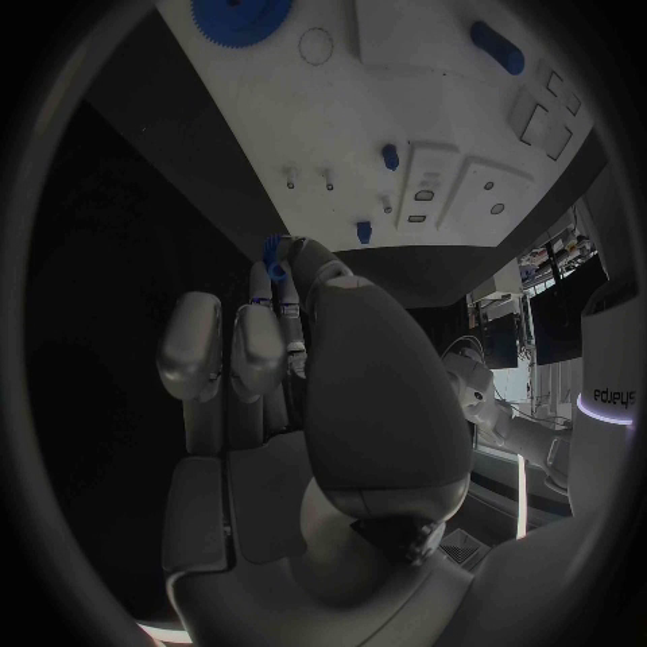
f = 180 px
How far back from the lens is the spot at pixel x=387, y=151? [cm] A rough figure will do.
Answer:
13 centimeters
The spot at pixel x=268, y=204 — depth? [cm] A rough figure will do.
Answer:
21 centimeters
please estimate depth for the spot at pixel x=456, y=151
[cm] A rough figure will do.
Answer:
12 centimeters
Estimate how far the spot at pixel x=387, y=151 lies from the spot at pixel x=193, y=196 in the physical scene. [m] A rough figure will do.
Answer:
0.23 meters
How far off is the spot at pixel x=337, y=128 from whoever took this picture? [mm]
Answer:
122 millimeters
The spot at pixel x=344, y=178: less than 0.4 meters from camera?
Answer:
yep
